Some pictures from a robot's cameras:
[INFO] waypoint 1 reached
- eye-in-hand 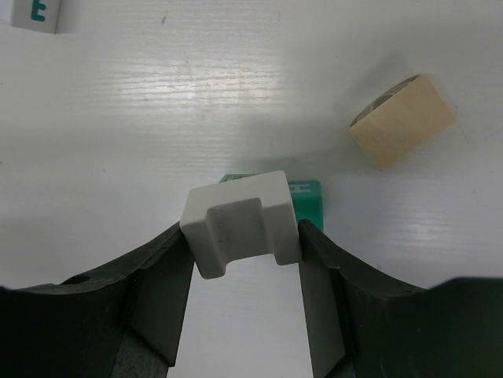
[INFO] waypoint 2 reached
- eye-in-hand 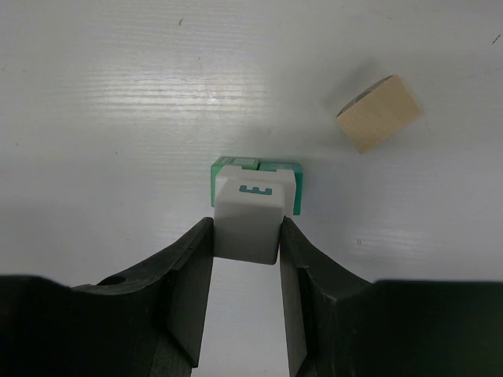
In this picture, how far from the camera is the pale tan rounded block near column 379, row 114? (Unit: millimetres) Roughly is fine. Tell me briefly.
Its depth is about 191 mm.
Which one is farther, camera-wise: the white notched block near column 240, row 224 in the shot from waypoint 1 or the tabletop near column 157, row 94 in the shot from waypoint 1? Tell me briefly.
I think the tabletop.
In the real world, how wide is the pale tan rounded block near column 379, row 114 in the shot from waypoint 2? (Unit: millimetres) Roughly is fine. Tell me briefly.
Just about 45 mm.
